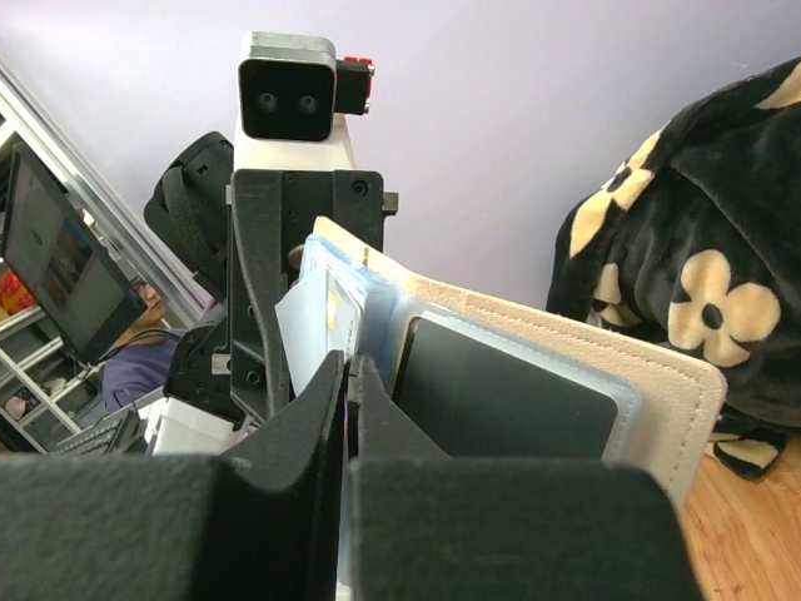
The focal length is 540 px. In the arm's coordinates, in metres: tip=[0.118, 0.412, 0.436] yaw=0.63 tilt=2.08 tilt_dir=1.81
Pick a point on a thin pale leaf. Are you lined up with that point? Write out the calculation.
Thin pale leaf: at (317, 313)
Spot straight below the gripper: (352, 368)
Gap right in the picture ≈ -0.004 m
Gap up in the picture ≈ 0.023 m
Picture right, in the arm's axes = (cos(yaw), sin(yaw)) = (cos(0.63), sin(0.63)) = (0.808, 0.589)
Picture up, in the arm's axes = (-sin(yaw), cos(yaw)) = (-0.589, 0.808)
Move = gap right · picture right + gap up · picture up = -0.004 · (0.808, 0.589) + 0.023 · (-0.589, 0.808) = (-0.017, 0.016) m
Goal = tip + move = (0.118, 0.412) + (-0.017, 0.016) = (0.101, 0.428) m
Distance to move = √((-0.017)² + 0.016²) = 0.023 m
Lined up (within 0.02 m)? 0.023 ≥ 0.02, so no
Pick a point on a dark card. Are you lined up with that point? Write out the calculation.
Dark card: at (506, 401)
Spot straight below the gripper: (352, 368)
Gap right in the picture ≈ 0.031 m
Gap up in the picture ≈ -0.030 m
Picture right, in the arm's axes = (cos(yaw), sin(yaw)) = (cos(0.63), sin(0.63)) = (0.808, 0.589)
Picture up, in the arm's axes = (-sin(yaw), cos(yaw)) = (-0.589, 0.808)
Move = gap right · picture right + gap up · picture up = 0.031 · (0.808, 0.589) + (-0.030) · (-0.589, 0.808) = (0.043, -0.006) m
Goal = tip + move = (0.118, 0.412) + (0.043, -0.006) = (0.161, 0.406) m
Distance to move = √(0.043² + (-0.006)²) = 0.043 m
Lined up (within 0.02 m)? 0.043 ≥ 0.02, so no
